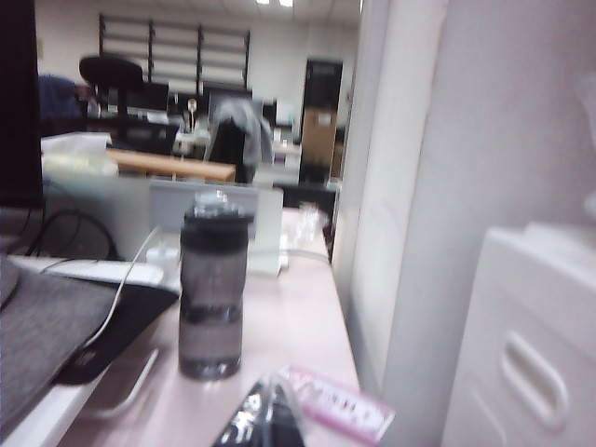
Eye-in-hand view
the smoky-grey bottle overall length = 0.21 meters
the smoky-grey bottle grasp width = 0.06 meters
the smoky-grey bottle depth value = 0.42 meters
